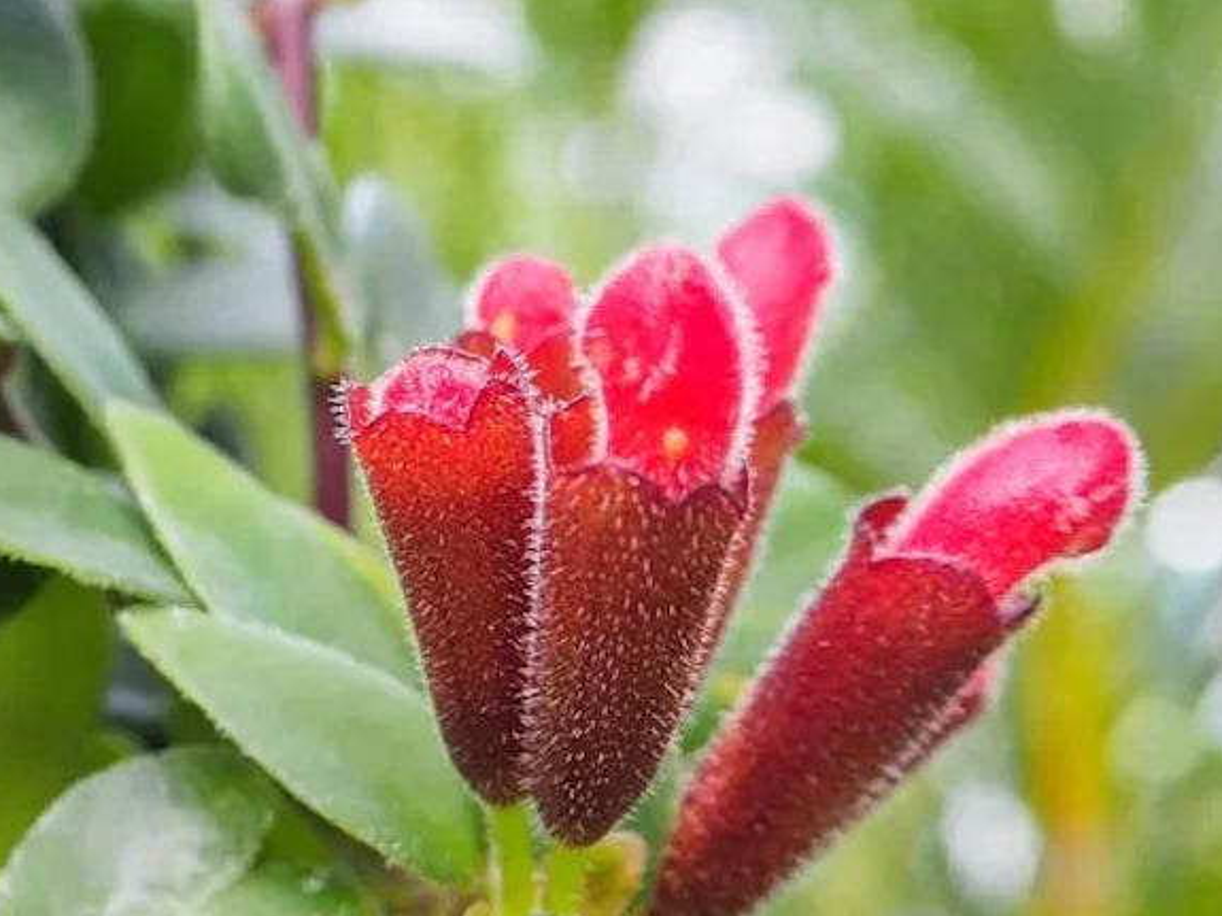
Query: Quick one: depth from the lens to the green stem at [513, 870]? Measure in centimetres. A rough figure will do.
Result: 13 centimetres
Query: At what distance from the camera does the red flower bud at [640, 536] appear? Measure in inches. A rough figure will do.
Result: 5 inches
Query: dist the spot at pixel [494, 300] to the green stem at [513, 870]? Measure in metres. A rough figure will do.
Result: 0.03 metres
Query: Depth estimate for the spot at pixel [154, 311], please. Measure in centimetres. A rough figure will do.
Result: 19 centimetres
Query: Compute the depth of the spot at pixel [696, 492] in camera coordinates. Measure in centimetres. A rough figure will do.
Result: 13 centimetres
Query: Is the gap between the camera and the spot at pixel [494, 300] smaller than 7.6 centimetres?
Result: no
